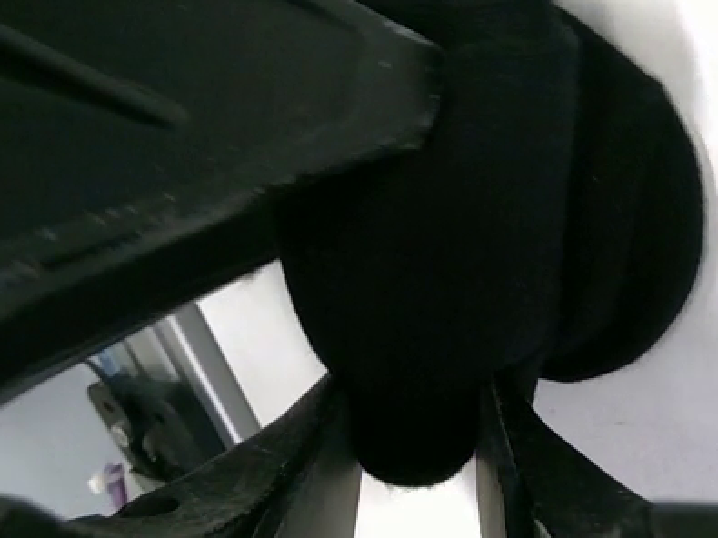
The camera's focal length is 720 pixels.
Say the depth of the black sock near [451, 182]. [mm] Estimated at 108 millimeters.
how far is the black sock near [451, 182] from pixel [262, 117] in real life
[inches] I get 1.3 inches.
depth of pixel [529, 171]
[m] The depth is 0.109 meters.
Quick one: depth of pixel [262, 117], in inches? Its depth is about 3.4 inches.
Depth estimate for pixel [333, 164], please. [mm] Somewhere near 90 millimeters.
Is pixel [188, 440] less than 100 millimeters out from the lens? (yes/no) No.
